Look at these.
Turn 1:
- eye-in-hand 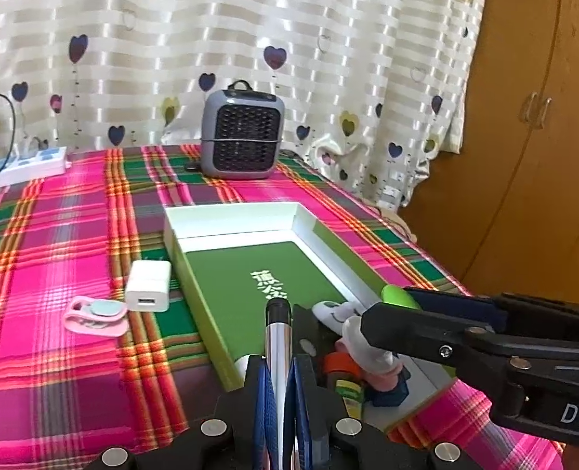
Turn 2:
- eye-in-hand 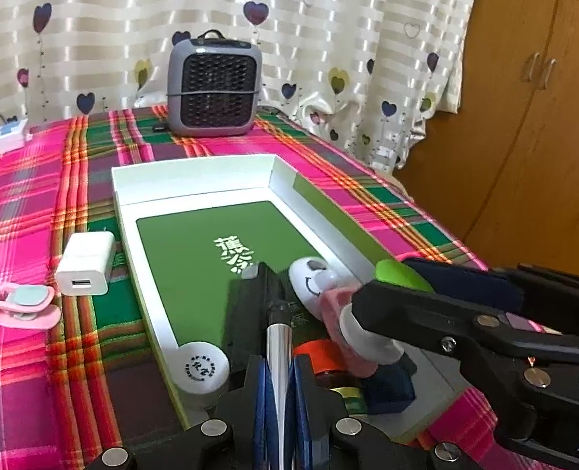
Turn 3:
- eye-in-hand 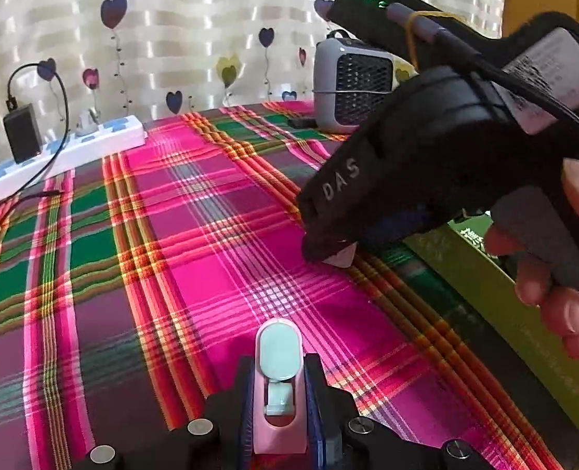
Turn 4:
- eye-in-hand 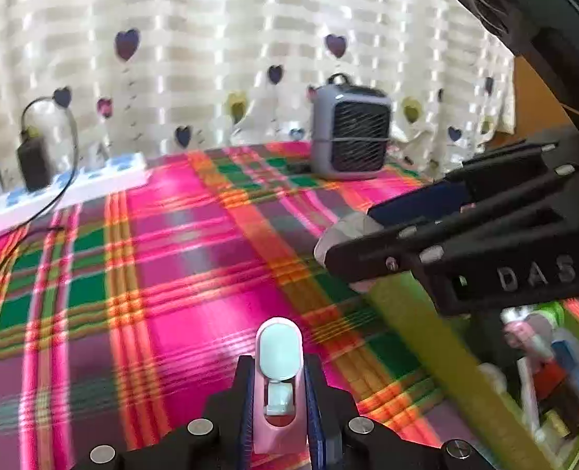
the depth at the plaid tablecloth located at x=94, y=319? Approximately 19.6 cm
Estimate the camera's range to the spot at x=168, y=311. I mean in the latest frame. Approximately 21.1 cm
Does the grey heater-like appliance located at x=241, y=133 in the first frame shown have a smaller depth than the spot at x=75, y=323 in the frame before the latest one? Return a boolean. False
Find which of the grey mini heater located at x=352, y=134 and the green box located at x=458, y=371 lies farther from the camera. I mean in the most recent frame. The grey mini heater
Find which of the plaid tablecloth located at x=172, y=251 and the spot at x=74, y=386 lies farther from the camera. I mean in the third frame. The plaid tablecloth located at x=172, y=251
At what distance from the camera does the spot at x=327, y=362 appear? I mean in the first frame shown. Approximately 18.1 cm
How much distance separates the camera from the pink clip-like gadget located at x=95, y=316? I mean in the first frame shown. Approximately 17.8 cm
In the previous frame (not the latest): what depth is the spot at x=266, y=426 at Approximately 9.0 cm
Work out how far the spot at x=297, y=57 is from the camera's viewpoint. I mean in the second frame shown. Approximately 72.4 cm
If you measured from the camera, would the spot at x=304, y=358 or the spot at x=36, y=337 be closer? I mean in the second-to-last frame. The spot at x=304, y=358
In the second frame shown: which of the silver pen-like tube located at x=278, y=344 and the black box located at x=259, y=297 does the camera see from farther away The black box
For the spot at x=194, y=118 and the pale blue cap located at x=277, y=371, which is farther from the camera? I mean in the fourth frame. The spot at x=194, y=118
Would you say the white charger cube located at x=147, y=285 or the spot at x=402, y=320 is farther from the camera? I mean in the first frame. The white charger cube located at x=147, y=285
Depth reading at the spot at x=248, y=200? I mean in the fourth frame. Approximately 36.2 cm
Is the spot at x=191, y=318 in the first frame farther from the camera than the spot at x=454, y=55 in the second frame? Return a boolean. False
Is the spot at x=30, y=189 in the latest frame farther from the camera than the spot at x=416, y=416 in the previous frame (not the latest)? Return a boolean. True
